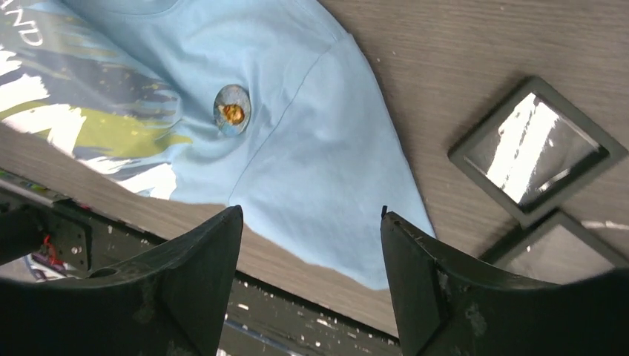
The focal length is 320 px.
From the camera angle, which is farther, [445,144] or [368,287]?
[368,287]

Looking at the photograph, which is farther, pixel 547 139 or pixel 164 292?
pixel 547 139

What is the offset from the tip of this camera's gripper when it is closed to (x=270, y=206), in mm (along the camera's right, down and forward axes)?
(-34, 5, 108)

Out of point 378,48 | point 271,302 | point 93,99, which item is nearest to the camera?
point 378,48

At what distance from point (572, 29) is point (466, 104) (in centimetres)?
6.9

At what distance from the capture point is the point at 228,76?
0.908ft

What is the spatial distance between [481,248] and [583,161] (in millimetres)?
88

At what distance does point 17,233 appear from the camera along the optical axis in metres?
0.395

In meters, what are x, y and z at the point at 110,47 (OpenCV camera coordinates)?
(-0.168, -0.108, 0.259)

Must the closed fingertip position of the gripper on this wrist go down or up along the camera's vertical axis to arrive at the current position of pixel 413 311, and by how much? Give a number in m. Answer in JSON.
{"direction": "down", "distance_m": 0.023}

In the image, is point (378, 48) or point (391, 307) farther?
point (391, 307)

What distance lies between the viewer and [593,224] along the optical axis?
210 millimetres

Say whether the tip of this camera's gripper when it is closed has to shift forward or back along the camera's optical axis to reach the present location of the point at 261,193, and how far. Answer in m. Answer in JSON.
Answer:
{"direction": "forward", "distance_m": 0.107}

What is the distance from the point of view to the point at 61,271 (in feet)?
1.497

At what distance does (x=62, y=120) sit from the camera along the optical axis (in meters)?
0.271

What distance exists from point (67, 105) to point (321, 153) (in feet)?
0.701

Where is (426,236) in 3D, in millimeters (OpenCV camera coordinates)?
(37, 19, 107)

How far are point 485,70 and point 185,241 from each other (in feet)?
0.685

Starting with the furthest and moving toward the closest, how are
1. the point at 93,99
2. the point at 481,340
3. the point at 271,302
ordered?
the point at 271,302, the point at 93,99, the point at 481,340

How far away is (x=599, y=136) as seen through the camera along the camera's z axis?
0.611 feet

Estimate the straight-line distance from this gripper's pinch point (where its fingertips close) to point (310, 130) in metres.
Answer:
0.112

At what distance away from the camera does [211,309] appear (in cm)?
10.4

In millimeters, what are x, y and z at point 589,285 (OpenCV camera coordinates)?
(34, 13, 39)

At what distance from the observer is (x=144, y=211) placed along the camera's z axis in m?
0.365

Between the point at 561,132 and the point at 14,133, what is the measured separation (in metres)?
0.585

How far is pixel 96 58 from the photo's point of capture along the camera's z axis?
0.250 m

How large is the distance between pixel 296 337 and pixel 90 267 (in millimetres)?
301
